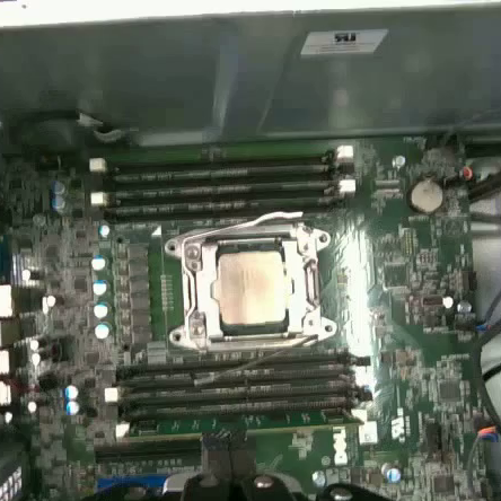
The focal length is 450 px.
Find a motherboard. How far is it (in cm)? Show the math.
Location: (263, 296)
Edges: (15, 354), (474, 333)
Size in pixels = √((474 - 15)² + (354 - 333)²) = 459 px
True size ≈ 33.7 cm
Depth = focal length · true size / size in pixels = 450 · 33.7 / 459 = 33.0 cm
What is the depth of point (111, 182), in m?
0.33
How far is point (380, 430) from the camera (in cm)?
32.4
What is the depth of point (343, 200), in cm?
32.8
